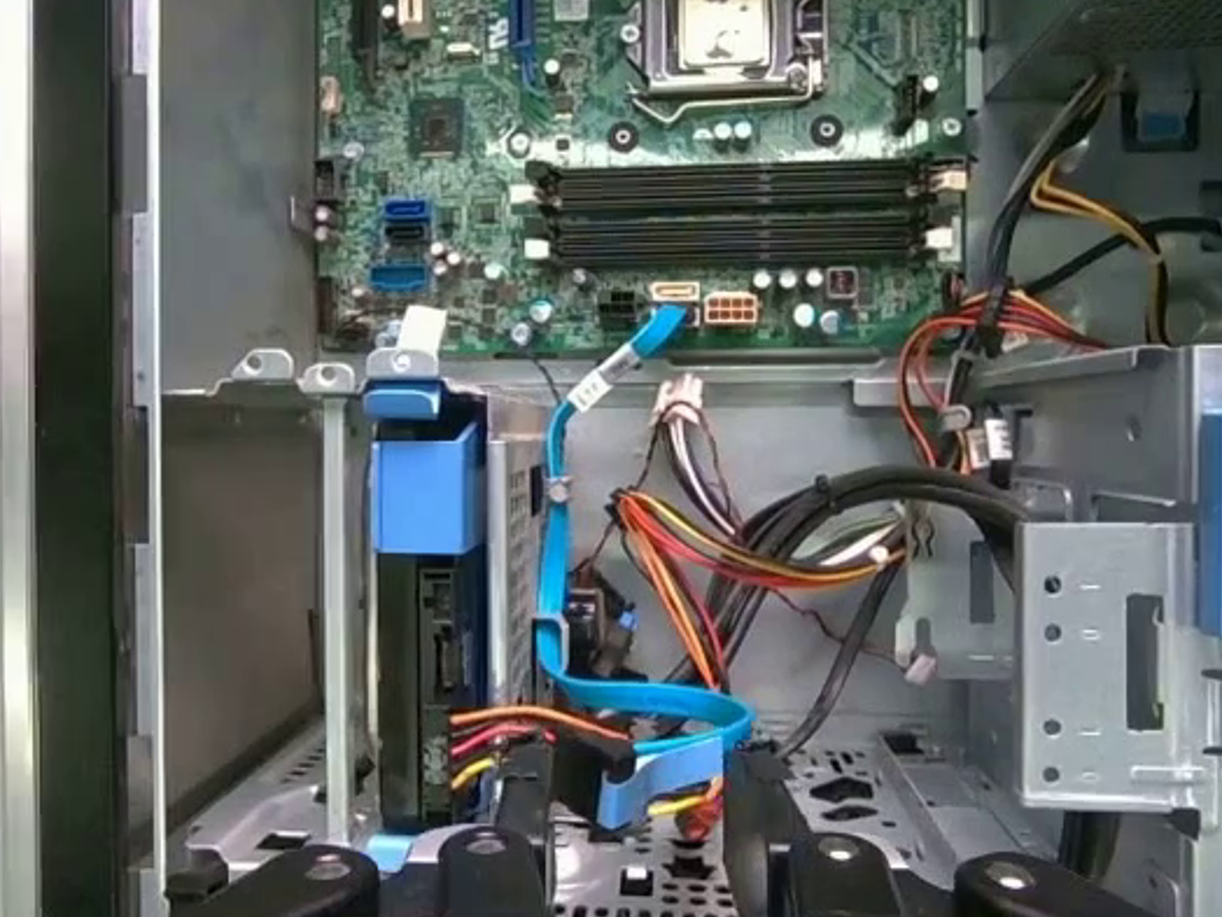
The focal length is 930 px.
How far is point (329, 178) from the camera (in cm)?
36.2
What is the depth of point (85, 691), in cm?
21.0
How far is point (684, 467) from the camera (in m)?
0.335
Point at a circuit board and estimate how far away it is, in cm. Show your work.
Location: (577, 148)
Opposite edges: (320, 108), (964, 108)
Apparent size = 964 - 320 = 644 px
Real size ~ 24.6 cm
Distance from the camera = focal length * real size / apparent size = 930 * 24.6 / 644 = 35.5 cm
